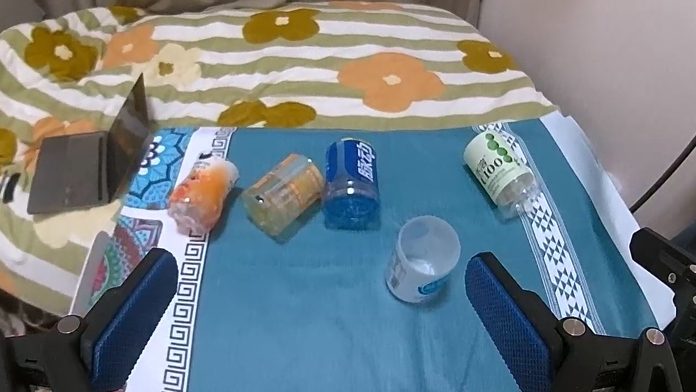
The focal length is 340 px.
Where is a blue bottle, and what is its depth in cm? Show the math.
Position in the image: (352, 179)
Opposite edges: (351, 138), (351, 230)
Size in the image = 230 - 138 = 92 px
Actual size ~ 10.6 cm
Distance from the camera = focal length * actual size / size in the image = 340 * 10.6 / 92 = 39.2 cm
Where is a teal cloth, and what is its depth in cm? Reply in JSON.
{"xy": [325, 341], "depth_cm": 29.5}
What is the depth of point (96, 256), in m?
0.316
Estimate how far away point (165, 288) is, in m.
0.097
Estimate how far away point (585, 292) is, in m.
0.306
